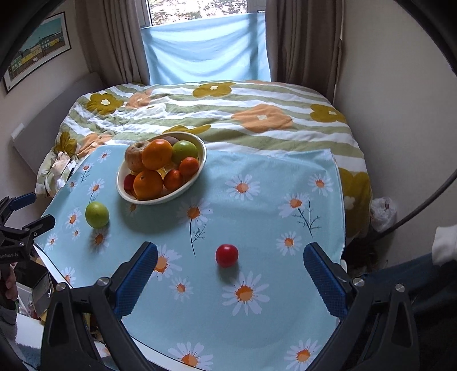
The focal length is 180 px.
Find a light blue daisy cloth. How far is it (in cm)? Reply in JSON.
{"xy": [257, 313], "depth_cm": 19.2}
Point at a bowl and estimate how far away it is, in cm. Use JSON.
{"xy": [181, 135], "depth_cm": 37.4}
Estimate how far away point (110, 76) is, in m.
1.089
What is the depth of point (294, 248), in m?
0.242
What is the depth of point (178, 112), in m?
0.872
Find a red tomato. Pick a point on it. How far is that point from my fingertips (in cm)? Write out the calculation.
Where the fingertips would meet: at (230, 243), depth ~ 12.9 cm
Red tomato: at (226, 252), depth ~ 22.3 cm
Forward = object depth - fingertip depth = 22.3 - 12.9 = 9.4 cm
Right of the fingertips ~ -0.5 cm
Down from the fingertips ~ 4.0 cm
Total distance = sqrt(forward**2 + right**2 + down**2) = sqrt(9.4**2 + (-0.5)**2 + 4.0**2) = 10.2 cm
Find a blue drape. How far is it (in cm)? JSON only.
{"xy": [221, 48], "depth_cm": 107.9}
